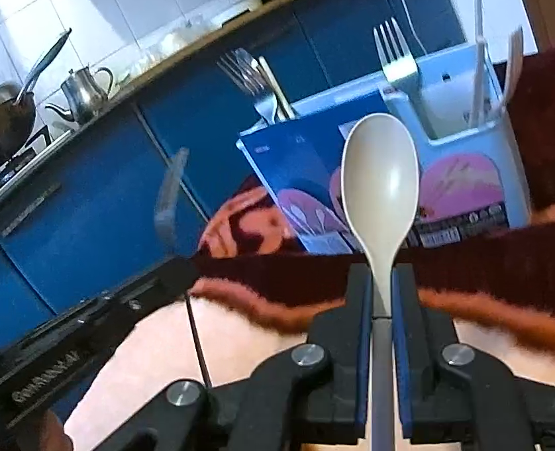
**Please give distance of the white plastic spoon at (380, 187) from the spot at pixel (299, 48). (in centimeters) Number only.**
92.0

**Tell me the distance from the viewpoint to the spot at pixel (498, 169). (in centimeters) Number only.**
21.7

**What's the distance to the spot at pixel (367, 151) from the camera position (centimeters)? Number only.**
13.6

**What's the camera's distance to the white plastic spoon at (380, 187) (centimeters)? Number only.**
13.1

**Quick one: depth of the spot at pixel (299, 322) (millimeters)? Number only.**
280

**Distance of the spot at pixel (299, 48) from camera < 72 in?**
Yes.

